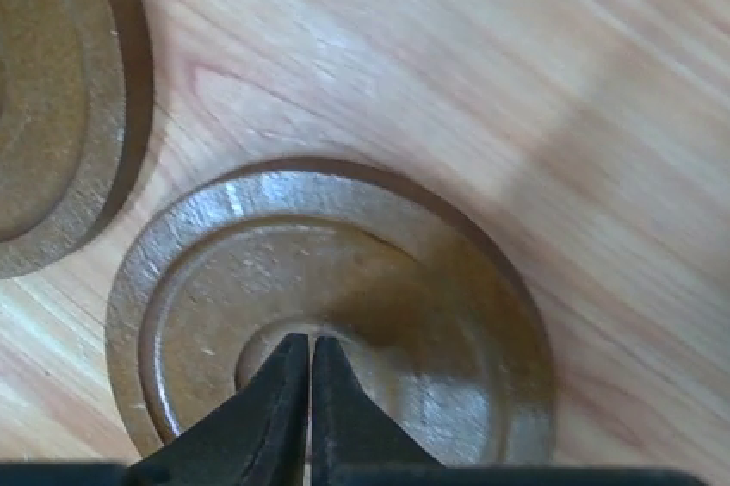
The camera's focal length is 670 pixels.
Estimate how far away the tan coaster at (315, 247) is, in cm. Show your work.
Physical size ~ 10.1 cm
Edges: (111, 301), (538, 318)
Size in pixels = sqrt((538 - 111)**2 + (318 - 301)**2) = 427 px
Depth = focal length * physical size / size in pixels = 670 * 10.1 / 427 = 15.8 cm
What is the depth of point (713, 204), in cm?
12.5
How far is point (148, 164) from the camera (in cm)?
16.0
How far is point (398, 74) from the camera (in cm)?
13.5
